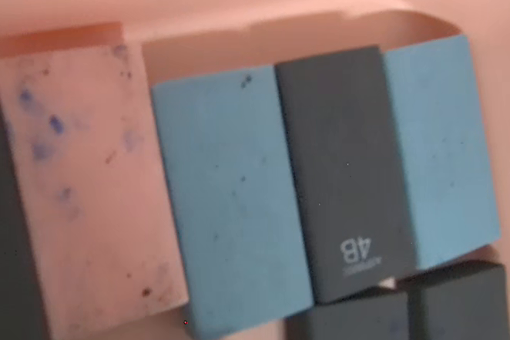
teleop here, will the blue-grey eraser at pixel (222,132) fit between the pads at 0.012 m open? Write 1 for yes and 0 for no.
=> 0
